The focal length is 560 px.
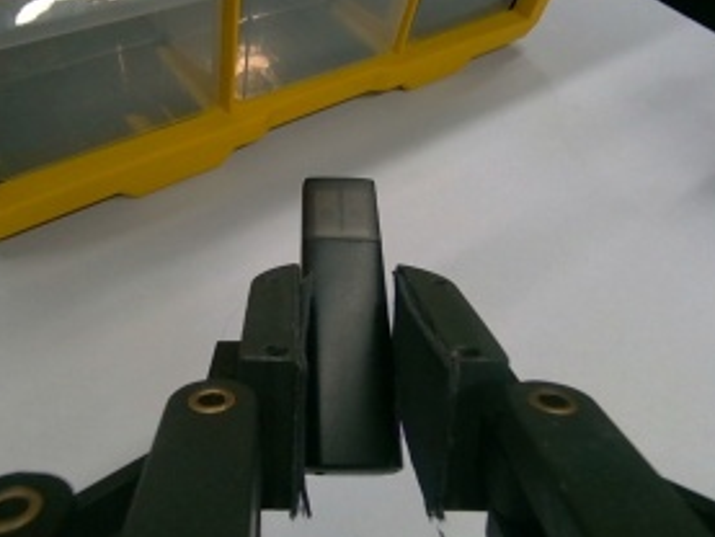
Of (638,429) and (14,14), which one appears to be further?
(638,429)

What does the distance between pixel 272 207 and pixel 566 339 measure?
0.154m

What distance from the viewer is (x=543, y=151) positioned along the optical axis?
36.0 centimetres

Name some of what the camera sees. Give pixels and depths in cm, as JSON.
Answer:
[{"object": "small black block", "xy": [344, 321], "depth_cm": 9.4}]

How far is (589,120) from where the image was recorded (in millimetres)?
392

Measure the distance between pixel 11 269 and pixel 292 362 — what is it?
0.206 metres

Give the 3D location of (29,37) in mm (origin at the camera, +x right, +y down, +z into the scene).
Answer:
(-109, -77, 175)

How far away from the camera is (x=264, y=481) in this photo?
7.6 centimetres

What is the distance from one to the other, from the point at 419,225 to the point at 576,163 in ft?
0.413

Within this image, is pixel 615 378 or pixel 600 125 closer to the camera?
pixel 615 378

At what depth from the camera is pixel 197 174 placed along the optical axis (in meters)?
0.282

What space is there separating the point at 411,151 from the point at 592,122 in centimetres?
13.9

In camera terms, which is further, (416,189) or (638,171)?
(638,171)

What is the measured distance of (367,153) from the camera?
1.057ft

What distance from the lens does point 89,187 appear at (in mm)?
236

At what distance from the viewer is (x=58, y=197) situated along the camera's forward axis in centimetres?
22.9

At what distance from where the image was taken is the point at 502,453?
0.238ft

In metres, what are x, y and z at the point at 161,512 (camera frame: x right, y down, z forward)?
(-0.019, 0.023, 0.051)
